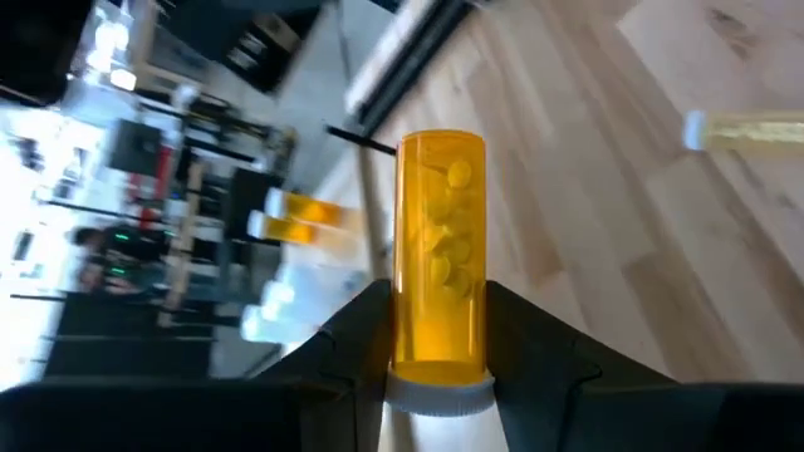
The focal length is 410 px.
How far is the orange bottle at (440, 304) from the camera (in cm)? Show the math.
Real size ~ 6.6 cm
Endpoints: (440, 129), (440, 414)
Size in the image = 414 - 129 = 285 px
Depth = focal length * real size / size in the image = 410 * 6.6 / 285 = 9.5 cm
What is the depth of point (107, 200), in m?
3.50
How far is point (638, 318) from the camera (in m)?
0.29
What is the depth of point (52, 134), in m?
3.56
